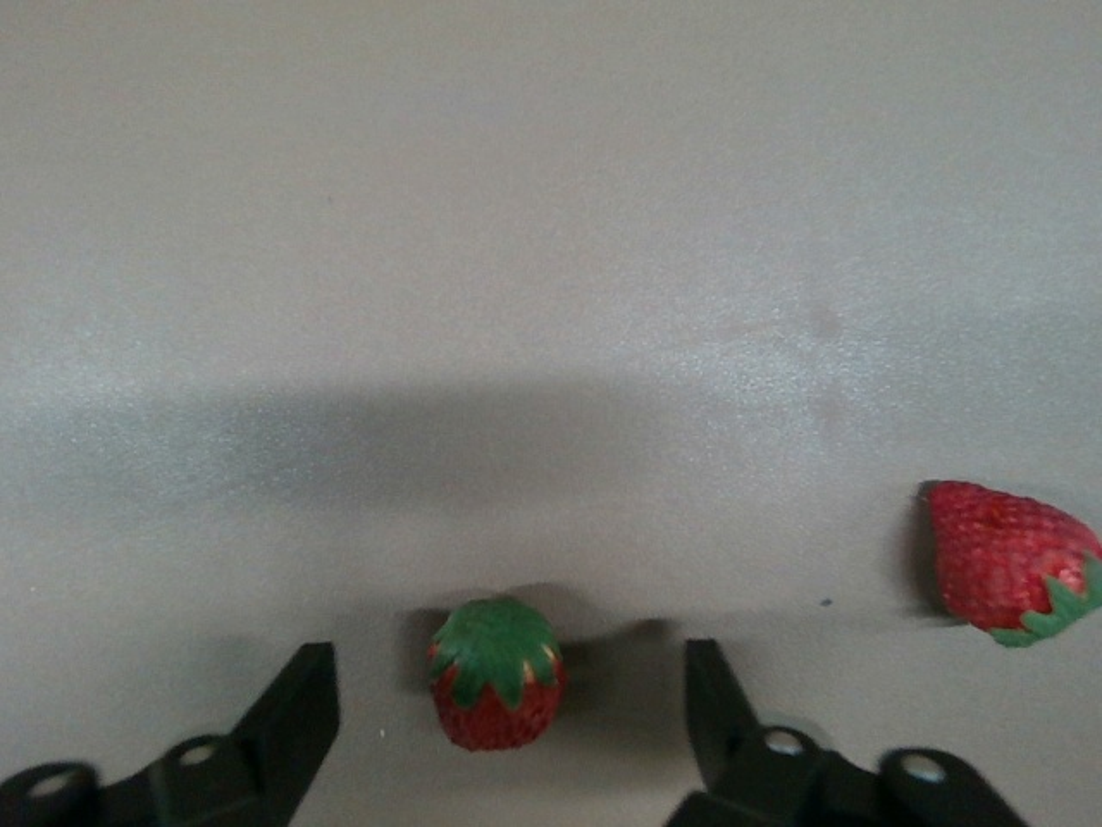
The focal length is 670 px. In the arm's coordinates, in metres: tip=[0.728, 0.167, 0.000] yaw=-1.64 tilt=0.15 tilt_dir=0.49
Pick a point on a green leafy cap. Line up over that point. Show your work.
Green leafy cap: pixel (495, 638)
Spot straight below the gripper: (511, 658)
Gap right in the picture ≈ -0.002 m
Gap up in the picture ≈ 0.010 m
Picture right, in the arm's axes = (cos(yaw), sin(yaw)) = (cos(-1.64), sin(-1.64)) = (-0.069, -0.998)
Picture up, in the arm's axes = (-sin(yaw), cos(yaw)) = (0.998, -0.069)
Move = gap right · picture right + gap up · picture up = -0.002 · (-0.069, -0.998) + 0.010 · (0.998, -0.069) = (0.010, 0.001) m
New position = tip + move = (0.728, 0.167) + (0.010, 0.001) = (0.738, 0.168) m
Length of the move = √(0.010² + 0.001²) = 0.010 m
Lined up already (within 0.02 m)? 0.010 < 0.02, so yes
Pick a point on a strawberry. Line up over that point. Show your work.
Strawberry: pixel (1020, 567)
Spot straight below the gripper: (511, 658)
Gap right in the picture ≈ 0.110 m
Gap up in the picture ≈ 0.027 m
Picture right, in the arm's axes = (cos(yaw), sin(yaw)) = (cos(-1.64), sin(-1.64)) = (-0.069, -0.998)
Picture up, in the arm's axes = (-sin(yaw), cos(yaw)) = (0.998, -0.069)
Move = gap right · picture right + gap up · picture up = 0.110 · (-0.069, -0.998) + 0.027 · (0.998, -0.069) = (0.019, -0.112) m
New position = tip + move = (0.728, 0.167) + (0.019, -0.112) = (0.747, 0.055) m
Length of the move = √(0.019² + (-0.112)²) = 0.114 m
Lined up already (within 0.02 m)? 0.114 ≥ 0.02, so no
